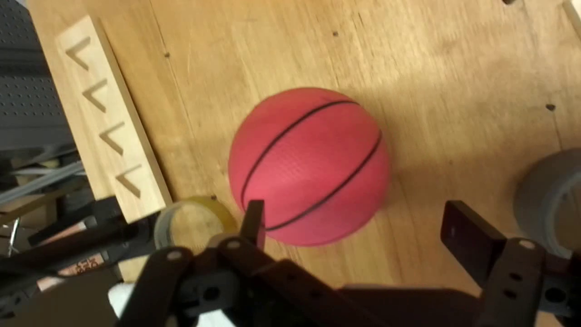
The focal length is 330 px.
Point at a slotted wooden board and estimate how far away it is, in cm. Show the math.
Position in the image: (125, 157)
Opposite edges: (66, 30), (141, 217)
Span in the image = √((141 − 66)² + (217 − 30)²) = 201 px
Real span ≈ 21.2 cm
Depth = focal length × real span ÷ span in the image = 330 × 21.2 ÷ 201 = 34.8 cm
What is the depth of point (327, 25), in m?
0.292
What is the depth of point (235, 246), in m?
0.113
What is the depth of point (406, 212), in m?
0.295
